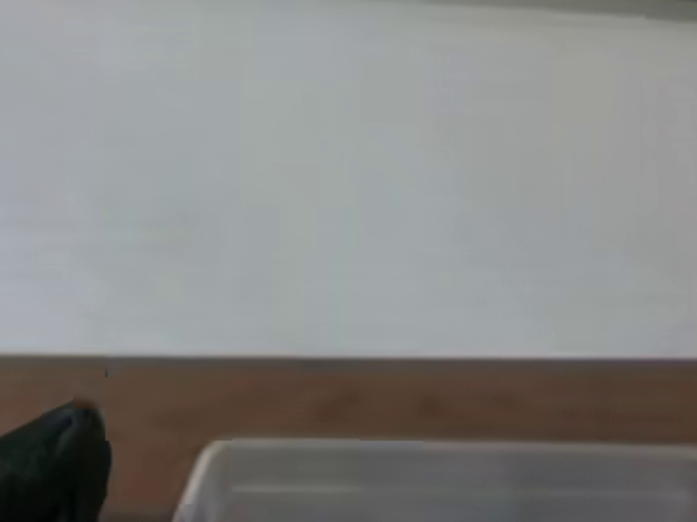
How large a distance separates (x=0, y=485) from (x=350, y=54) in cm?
54.2

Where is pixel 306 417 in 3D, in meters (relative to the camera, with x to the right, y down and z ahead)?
(-0.035, 0.141, 0.599)

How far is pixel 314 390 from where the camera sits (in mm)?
640

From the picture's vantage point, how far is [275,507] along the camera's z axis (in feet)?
1.350

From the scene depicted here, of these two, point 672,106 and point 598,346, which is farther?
point 598,346

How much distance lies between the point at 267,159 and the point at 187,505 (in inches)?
13.50

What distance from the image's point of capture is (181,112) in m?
0.596

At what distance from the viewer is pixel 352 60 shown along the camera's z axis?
57.8 centimetres

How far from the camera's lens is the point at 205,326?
680 millimetres

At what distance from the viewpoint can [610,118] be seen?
596 mm

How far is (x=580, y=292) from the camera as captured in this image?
668mm

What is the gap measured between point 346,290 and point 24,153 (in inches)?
12.70

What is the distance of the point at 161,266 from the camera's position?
0.655m

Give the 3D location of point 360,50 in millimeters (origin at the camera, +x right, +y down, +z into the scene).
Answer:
(12, -191, 575)

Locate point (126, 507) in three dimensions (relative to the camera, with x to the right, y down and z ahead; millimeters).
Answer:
(-159, 178, 497)

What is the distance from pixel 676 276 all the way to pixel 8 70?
677 mm

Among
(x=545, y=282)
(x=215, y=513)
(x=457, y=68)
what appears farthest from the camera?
(x=545, y=282)

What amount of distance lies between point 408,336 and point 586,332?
196mm

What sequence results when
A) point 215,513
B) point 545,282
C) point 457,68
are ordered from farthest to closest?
point 545,282, point 457,68, point 215,513

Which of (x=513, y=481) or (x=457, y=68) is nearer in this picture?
(x=513, y=481)

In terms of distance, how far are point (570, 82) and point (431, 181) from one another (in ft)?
0.533

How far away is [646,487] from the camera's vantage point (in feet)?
1.312
